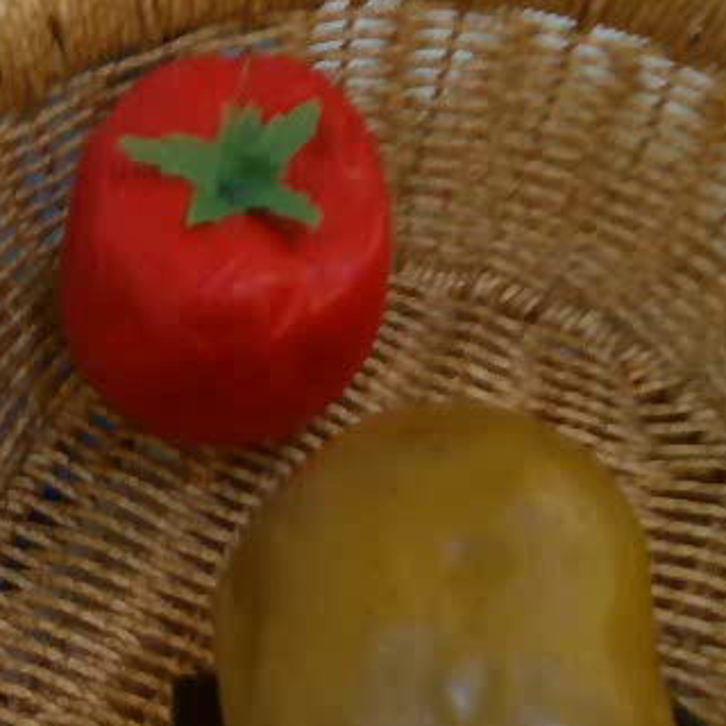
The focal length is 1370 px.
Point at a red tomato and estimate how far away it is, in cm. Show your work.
Position in the image: (218, 259)
Edge pixels: (225, 55), (225, 445)
Size in pixels = 445 - 55 = 390 px
Actual size ≈ 7.9 cm
Depth = focal length × actual size / size in pixels = 1370 × 7.9 / 390 = 27.8 cm
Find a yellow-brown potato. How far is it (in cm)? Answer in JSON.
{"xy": [457, 668], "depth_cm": 14.1}
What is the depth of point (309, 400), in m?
0.28
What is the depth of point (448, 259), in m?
0.33
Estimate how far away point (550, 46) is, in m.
0.30
